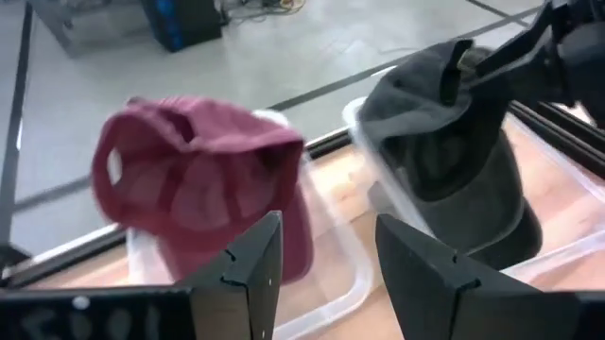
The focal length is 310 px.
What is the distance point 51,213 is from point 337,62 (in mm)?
1891

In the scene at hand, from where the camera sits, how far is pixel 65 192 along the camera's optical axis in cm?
145.4

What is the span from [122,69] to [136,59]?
0.449ft

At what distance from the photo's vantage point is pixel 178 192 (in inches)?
12.76

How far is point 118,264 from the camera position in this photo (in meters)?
0.42

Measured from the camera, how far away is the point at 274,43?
2357mm

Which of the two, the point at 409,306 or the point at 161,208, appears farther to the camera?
the point at 161,208

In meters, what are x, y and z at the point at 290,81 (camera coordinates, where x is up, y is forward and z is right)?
(0.611, 2.034, -0.096)

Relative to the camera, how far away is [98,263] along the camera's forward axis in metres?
0.42

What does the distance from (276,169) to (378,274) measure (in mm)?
221

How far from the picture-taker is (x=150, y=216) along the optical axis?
308 mm

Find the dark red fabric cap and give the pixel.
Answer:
(203, 179)

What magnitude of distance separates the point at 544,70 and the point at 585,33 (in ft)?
0.10

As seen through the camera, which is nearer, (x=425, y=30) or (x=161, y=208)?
(x=161, y=208)

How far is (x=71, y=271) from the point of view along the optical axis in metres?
0.41

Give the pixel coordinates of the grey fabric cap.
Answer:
(435, 132)

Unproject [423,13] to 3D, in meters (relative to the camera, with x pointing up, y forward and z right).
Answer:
(1.455, 2.760, 1.080)

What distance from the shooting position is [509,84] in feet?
0.85

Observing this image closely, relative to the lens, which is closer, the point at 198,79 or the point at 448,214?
the point at 448,214
